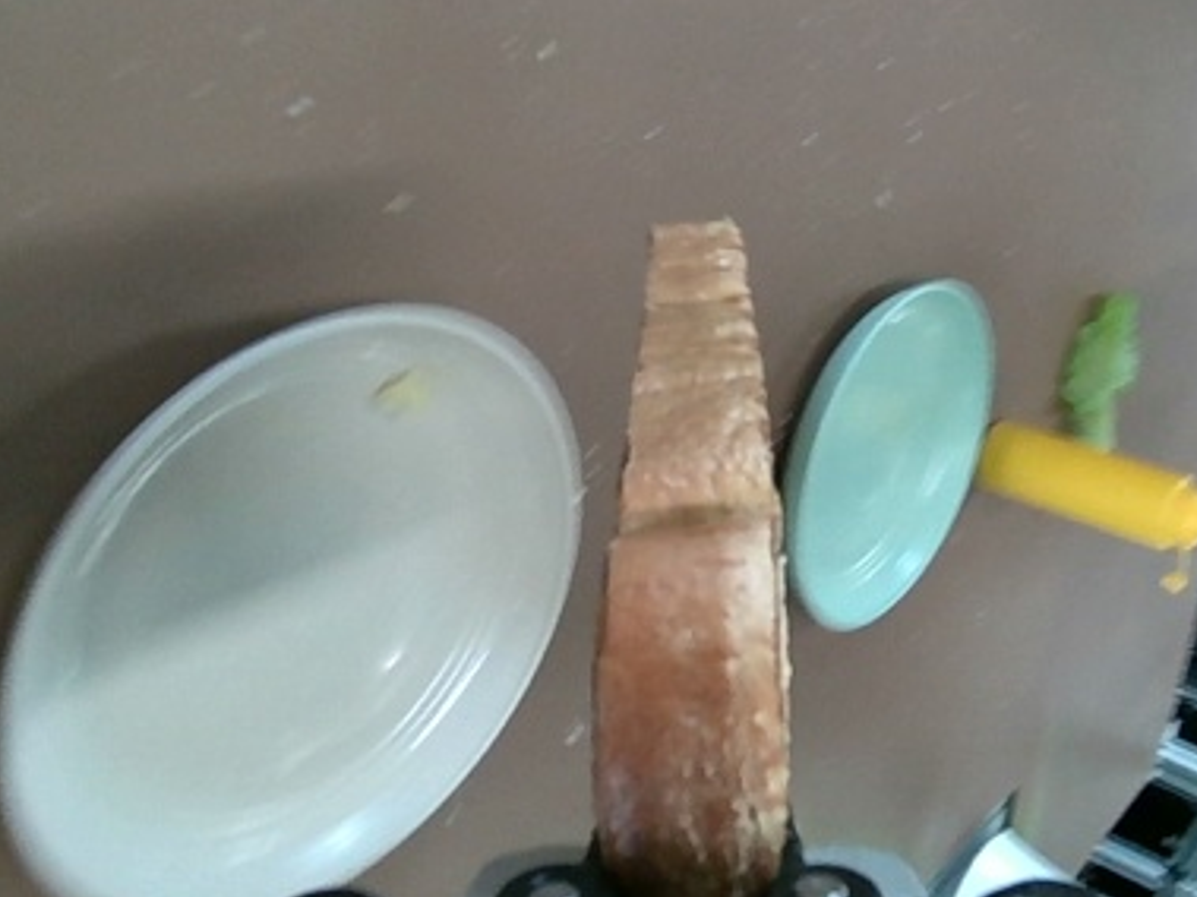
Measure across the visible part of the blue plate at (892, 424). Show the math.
Actual size ≈ 19.6 cm
Opposite edges: (835, 626), (933, 283)
Size in pixels = √((933 - 835)² + (626 - 283)²) = 357 px
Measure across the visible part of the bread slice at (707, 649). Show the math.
Actual size ≈ 1.9 cm
Opposite edges: (598, 649), (784, 649)
Size in pixels = 784 - 598 = 186 px
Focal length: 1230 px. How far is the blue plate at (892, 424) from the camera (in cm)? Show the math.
Distance = focal length × actual size / size in pixels = 1230 × 19.6 / 357 = 67.5 cm
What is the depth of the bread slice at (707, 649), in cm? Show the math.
Distance = focal length × actual size / size in pixels = 1230 × 1.9 / 186 = 12.6 cm
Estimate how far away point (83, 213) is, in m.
0.308
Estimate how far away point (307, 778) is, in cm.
40.4
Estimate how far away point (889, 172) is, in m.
0.640
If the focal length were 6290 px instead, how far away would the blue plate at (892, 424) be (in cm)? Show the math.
Distance = focal length × actual size / size in pixels = 6290 × 19.6 / 357 = 345.3 cm
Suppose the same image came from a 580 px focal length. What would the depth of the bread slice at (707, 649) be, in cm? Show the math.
Distance = focal length × actual size / size in pixels = 580 × 1.9 / 186 = 5.9 cm
